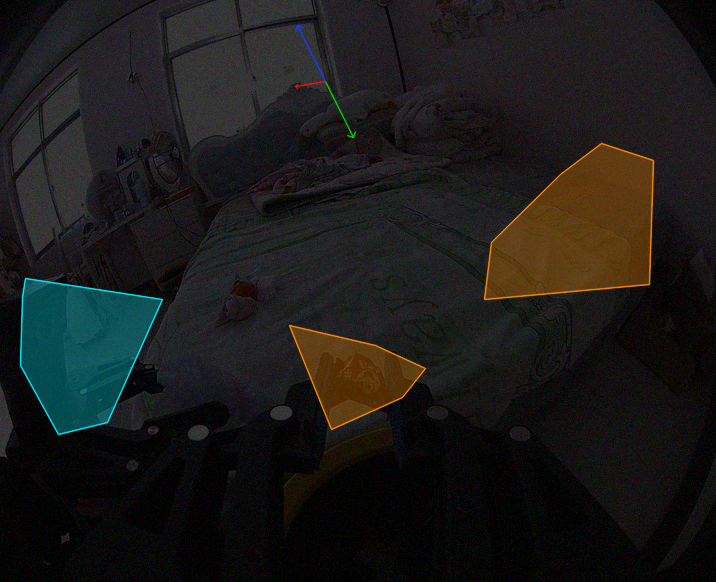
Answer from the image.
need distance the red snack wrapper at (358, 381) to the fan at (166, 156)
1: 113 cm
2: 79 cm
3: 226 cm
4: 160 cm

3: 226 cm

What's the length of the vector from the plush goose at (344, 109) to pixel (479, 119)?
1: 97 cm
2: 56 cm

1: 97 cm

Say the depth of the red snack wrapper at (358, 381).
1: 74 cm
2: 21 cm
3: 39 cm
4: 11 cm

4: 11 cm

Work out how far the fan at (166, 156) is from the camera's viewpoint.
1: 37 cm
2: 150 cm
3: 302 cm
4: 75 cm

2: 150 cm

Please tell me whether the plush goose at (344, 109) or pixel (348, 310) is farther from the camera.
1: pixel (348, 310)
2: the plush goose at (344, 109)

2: the plush goose at (344, 109)

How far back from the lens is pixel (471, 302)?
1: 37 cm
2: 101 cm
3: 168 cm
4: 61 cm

1: 37 cm

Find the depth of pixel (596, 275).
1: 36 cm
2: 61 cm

1: 36 cm

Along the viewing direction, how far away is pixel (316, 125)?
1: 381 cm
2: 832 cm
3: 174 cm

3: 174 cm

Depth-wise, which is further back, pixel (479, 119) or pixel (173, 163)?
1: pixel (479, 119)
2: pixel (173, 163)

2: pixel (173, 163)

